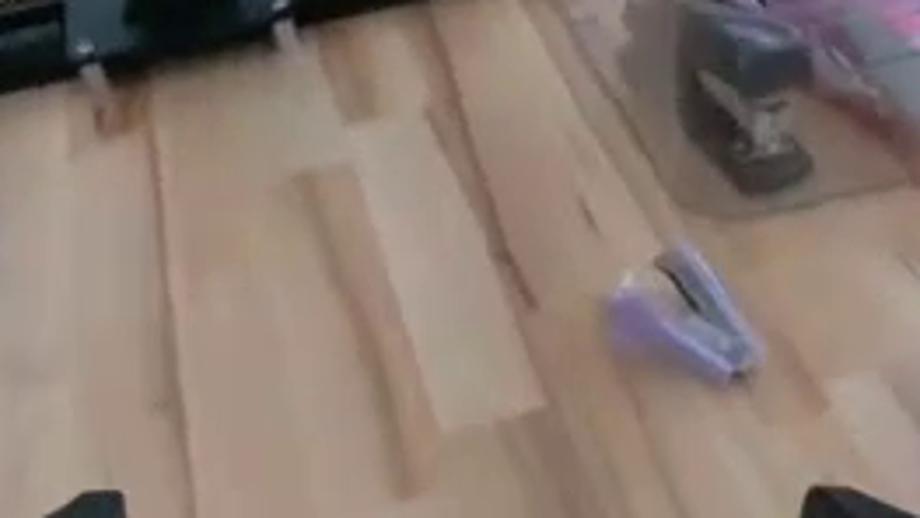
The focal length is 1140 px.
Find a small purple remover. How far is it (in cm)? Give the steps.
Position in the image: (680, 323)
Edges: (651, 351), (731, 294)
Span in the image = √((731 − 651)² + (351 − 294)²) = 98 px
Physical span ≈ 3.8 cm
Depth = focal length × physical span ÷ span in the image = 1140 × 3.8 ÷ 98 = 44.2 cm
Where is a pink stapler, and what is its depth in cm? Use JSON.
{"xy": [914, 50], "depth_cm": 44.7}
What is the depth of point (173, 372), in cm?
46.5
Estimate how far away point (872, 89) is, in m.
0.466
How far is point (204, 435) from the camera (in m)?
0.438
